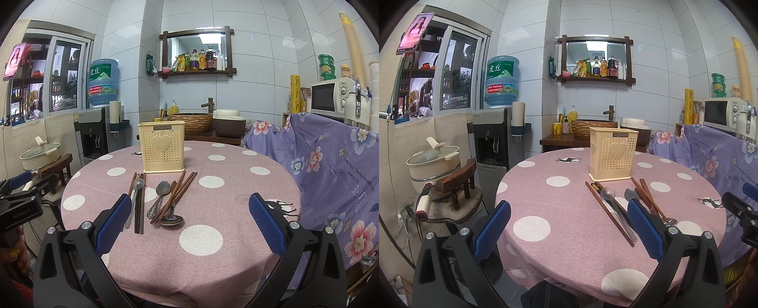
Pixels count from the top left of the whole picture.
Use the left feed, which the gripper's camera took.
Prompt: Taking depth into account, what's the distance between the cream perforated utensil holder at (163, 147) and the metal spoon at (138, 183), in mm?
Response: 137 millimetres

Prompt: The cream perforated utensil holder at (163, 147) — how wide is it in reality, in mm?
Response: 130 millimetres

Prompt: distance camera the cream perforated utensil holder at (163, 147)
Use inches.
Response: 17.0 inches

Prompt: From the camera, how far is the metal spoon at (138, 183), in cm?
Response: 34.9 centimetres

